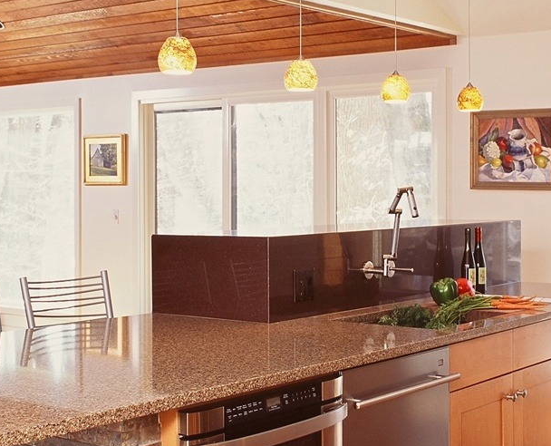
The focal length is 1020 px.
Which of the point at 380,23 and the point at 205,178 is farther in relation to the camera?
the point at 205,178

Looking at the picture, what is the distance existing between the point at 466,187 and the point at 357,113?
3.82ft

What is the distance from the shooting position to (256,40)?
772 centimetres

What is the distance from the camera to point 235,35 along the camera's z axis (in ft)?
25.2

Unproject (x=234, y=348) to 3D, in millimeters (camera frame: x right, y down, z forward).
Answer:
(-121, 368, 2988)

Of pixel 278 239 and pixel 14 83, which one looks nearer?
pixel 278 239

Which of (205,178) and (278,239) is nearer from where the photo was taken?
(278,239)

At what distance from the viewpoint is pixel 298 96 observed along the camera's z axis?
8.07m

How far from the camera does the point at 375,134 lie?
771 cm

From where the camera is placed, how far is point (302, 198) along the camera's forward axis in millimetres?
8174

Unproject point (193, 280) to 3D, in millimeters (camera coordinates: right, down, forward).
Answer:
(-305, 215, 3816)

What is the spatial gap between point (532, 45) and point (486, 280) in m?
2.53

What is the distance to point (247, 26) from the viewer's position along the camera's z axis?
7440mm

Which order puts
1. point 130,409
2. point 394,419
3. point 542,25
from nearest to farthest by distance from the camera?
1. point 130,409
2. point 394,419
3. point 542,25

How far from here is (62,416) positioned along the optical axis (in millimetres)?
2046

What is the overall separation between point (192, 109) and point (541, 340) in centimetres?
552

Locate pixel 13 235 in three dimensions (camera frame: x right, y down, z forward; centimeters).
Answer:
(-265, 13, 1047)

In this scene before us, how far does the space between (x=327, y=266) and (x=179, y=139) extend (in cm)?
531

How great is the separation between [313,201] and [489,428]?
4.71 meters

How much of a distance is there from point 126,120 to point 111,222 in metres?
0.92

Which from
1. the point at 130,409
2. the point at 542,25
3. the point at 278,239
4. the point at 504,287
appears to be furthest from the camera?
the point at 542,25

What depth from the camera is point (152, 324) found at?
3.60 m

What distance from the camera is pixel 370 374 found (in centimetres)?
288
